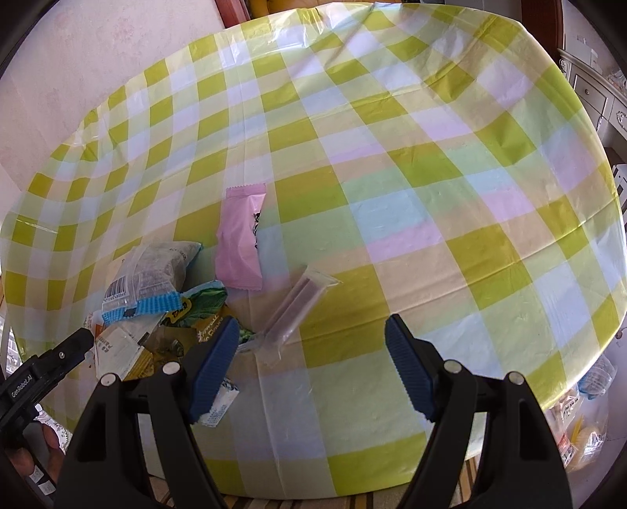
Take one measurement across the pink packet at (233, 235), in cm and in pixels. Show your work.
True size ≈ 2.9 cm
Opposite edges: (216, 235), (256, 237)
Size in pixels = √((256 - 216)² + (237 - 235)²) = 40 px
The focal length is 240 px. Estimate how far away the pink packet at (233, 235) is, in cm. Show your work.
Distance from the camera = focal length × true size / size in pixels = 240 × 2.9 / 40 = 17.4 cm
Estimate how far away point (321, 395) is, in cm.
12.2
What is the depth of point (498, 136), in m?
0.180
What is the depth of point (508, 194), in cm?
15.9
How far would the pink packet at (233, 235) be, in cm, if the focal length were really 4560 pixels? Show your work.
Distance from the camera = focal length × true size / size in pixels = 4560 × 2.9 / 40 = 330.6 cm
